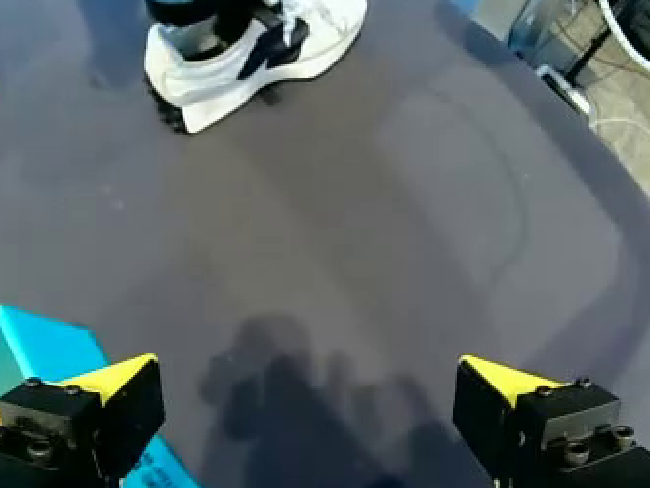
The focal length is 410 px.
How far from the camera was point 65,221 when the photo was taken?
1.270 ft

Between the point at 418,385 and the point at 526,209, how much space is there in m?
0.231

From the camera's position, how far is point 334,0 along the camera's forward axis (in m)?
0.429

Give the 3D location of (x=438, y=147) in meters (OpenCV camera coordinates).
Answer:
(0.129, -0.108, 0.447)

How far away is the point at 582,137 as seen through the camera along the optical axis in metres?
0.473

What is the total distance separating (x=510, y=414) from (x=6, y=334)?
0.294 m

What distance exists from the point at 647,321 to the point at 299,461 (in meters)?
0.447

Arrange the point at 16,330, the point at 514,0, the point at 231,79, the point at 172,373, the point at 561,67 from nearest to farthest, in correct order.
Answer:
the point at 16,330, the point at 172,373, the point at 231,79, the point at 514,0, the point at 561,67

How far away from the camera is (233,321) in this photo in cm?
37.6

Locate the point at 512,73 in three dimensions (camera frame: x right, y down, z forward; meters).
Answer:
(0.262, -0.230, 0.494)

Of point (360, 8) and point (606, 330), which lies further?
point (360, 8)

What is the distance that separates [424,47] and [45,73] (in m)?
0.527

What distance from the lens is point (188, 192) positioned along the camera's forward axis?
1.341ft

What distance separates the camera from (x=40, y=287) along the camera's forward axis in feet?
1.191

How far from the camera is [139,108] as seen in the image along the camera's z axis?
43.4cm

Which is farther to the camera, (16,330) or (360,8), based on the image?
(360,8)

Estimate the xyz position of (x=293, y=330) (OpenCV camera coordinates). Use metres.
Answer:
(-0.029, 0.081, 0.378)

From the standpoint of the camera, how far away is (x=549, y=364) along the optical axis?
38.4cm

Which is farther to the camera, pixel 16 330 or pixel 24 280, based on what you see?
pixel 24 280

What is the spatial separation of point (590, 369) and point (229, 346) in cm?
39.2

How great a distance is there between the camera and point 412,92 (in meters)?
0.468

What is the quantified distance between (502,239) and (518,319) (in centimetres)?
8.8

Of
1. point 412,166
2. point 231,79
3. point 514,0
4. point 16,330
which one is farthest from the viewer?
point 514,0
